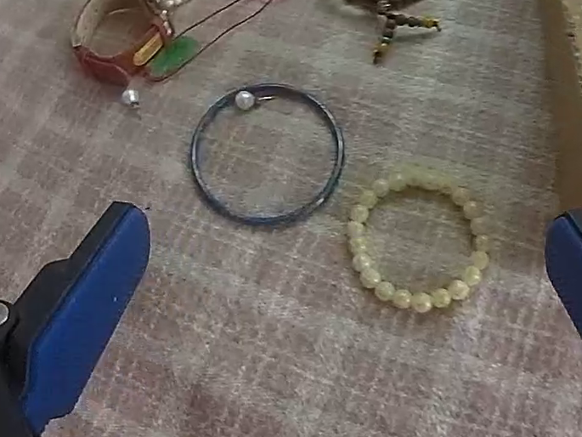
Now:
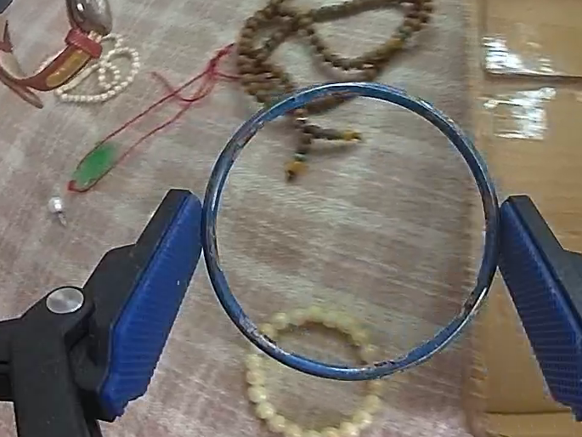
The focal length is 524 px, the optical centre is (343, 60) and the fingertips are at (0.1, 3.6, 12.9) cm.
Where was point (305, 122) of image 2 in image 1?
[388, 12]
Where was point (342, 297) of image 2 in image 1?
[438, 162]
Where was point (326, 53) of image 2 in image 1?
out of view
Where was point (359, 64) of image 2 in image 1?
out of view
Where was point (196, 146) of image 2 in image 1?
[281, 36]
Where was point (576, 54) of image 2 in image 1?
out of view
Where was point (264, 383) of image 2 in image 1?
[367, 249]
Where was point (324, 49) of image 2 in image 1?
out of view
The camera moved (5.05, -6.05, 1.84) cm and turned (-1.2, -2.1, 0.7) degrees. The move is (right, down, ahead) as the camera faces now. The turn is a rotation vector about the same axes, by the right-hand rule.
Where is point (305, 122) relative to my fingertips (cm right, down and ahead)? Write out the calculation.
Match in image 1: (388, 12)
Lens distortion: small
Without the rotation = (388, 12) rotated by (1.2, 2.1, -0.7) degrees = (407, 0)
Disparity in y = 0 - 122 = -122 px
Pixels from centre = 0 - 60 = -60 px
Depth = (focal length * move down - pixels from centre * move ahead) / disparity = (524 * (-6.05) - (-60) * 1.84) / (-122) = (-3170.2 - (-110.4)) / (-122) = -3059.8 / (-122) = 25.1 cm
Right of the camera = (x - centre x) * depth / focal length = (305 - 343) * 25.1 / 524 = -1.8 cm
Down from the camera = (y - centre y) * depth / focal length = (122 - 60) * 25.1 / 524 = 3.0 cm
From the fingertips = (right, down, depth) - fingertips = (-1.8, 3.0, 25.1) - (0.1, 3.6, 12.9) = (-1.9, -0.6, 12.2) cm
Between the fingers? no
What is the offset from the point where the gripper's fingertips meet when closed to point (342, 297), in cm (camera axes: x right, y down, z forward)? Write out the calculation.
Match in image 1: (438, 162)
Lens distortion: too large to triangulate
Depth ≈ 20.5 cm
Right of the camera ≈ 0.0 cm
Down from the camera ≈ 10.0 cm
From the fingertips = (right, down, depth) - fingertips = (0.0, 10.0, 20.5) - (0.1, 3.6, 12.9) = (-0.1, 6.4, 7.6) cm
Between the fingers? no
